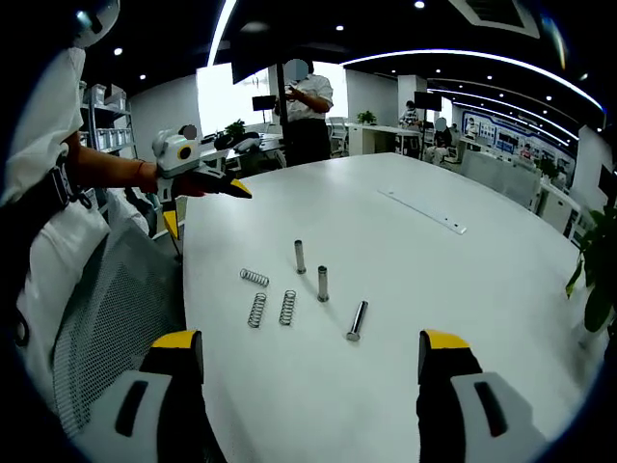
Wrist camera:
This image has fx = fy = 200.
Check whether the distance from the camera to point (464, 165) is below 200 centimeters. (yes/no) yes
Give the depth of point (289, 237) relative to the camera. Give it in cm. 41.9 centimeters
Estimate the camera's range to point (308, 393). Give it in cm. 17.3 centimeters
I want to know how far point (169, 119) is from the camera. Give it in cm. 294.3 centimeters
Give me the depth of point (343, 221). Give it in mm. 462 millimeters
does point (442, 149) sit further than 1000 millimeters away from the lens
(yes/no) yes
